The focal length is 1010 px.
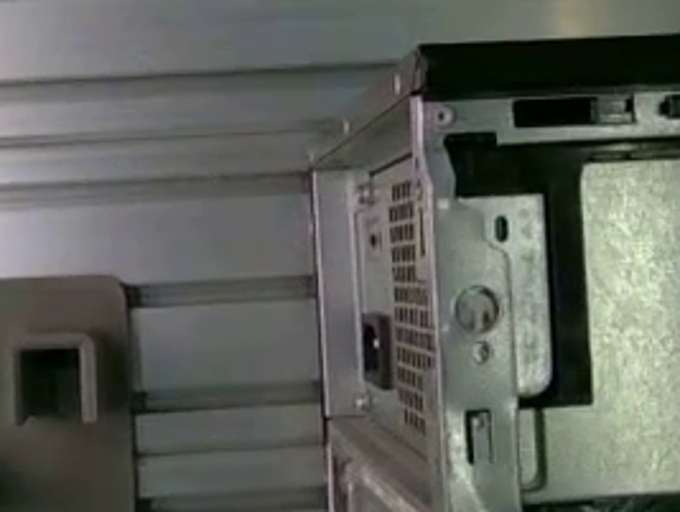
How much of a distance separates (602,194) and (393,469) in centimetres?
9.5

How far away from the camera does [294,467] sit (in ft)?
1.25

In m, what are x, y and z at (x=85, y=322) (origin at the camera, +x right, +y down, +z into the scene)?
(-0.094, 0.024, 0.365)

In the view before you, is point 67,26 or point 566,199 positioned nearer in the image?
point 566,199

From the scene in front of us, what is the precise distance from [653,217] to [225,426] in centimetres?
19.3

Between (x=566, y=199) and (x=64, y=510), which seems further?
(x=64, y=510)

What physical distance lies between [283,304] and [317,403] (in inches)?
1.55

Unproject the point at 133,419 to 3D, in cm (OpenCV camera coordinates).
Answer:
(-7.7, 6.1, 37.2)

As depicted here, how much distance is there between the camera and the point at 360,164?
0.34 metres

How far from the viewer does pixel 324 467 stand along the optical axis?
0.38 m

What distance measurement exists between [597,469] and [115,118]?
8.67 inches

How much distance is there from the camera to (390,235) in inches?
12.74

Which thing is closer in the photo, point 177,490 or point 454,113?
point 454,113

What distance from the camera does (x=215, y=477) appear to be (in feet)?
1.24

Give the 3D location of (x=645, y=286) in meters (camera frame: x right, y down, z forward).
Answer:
(0.067, 0.007, 0.238)

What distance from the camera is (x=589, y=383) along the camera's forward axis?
0.23m

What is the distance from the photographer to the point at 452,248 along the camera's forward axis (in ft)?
0.71

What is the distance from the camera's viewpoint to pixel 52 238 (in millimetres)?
367

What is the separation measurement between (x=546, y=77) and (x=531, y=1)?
190mm

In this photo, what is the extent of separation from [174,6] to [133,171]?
65 millimetres

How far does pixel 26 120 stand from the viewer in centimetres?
36.7
